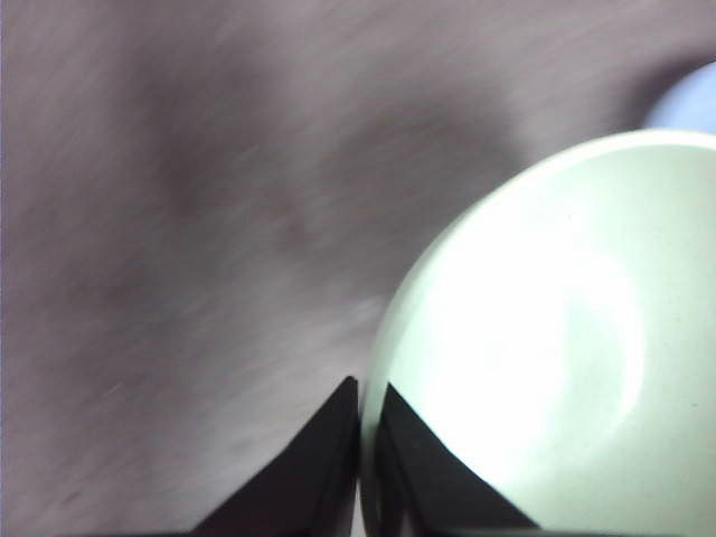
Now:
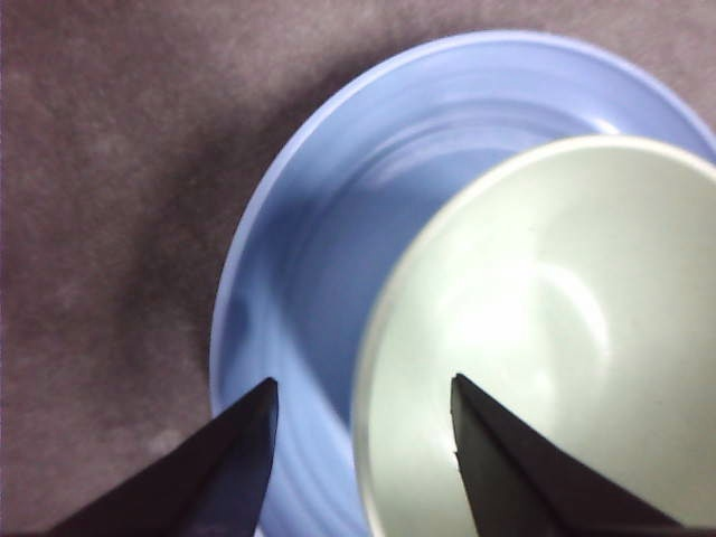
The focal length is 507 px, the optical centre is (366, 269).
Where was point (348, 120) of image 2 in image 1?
[701, 82]
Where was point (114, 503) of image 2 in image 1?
on the gripper
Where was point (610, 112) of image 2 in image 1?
out of view
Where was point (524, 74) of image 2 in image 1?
out of view
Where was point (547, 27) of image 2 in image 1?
out of view
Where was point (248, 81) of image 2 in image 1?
[637, 58]
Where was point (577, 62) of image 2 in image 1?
out of view
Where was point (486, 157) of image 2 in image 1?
out of view
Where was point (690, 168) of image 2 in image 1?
out of view
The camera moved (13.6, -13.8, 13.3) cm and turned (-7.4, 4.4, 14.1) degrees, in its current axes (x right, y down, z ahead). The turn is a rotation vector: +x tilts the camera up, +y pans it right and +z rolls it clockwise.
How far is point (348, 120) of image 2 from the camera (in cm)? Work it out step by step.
Same point in image 1: (701, 82)
Lens distortion: small
With the camera's turn undone = (701, 82) rotated by (7.4, -4.4, -14.1) degrees = (604, -61)
Parallax in x = 604 − 348 = 256 px
Pixels from centre = 604 − 366 = 238 px
Depth = (focal length × move right − pixels from centre × move ahead) ÷ parallax = (507 × 13.6 − 238 × 13.3) ÷ 256 = (6895.2 − 3165.4) ÷ 256 = 3729.8 ÷ 256 = 14.6 cm
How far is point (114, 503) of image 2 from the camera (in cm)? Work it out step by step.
Same point in image 1: it moves with the camera, so can't triangulate
Depth by eye ≈ 7.3 cm
